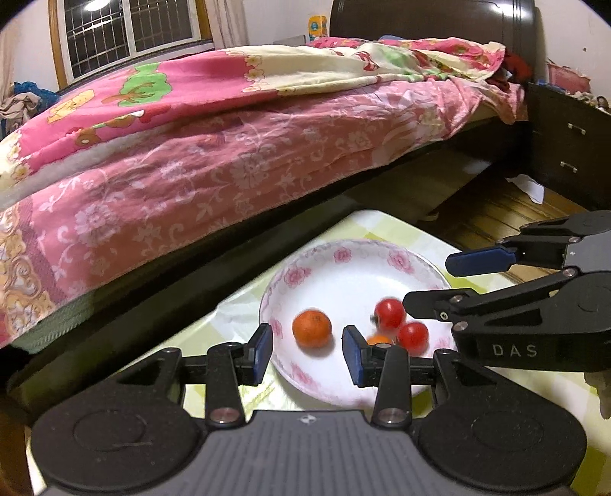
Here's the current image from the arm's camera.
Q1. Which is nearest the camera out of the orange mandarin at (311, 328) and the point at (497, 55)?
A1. The orange mandarin at (311, 328).

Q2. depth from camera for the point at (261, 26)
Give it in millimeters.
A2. 2071 mm.

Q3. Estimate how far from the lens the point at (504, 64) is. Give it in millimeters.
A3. 810 mm.

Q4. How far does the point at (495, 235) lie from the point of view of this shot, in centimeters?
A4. 75.6 cm.

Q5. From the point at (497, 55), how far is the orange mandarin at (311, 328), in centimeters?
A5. 145.7 cm.

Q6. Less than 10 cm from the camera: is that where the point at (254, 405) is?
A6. No.

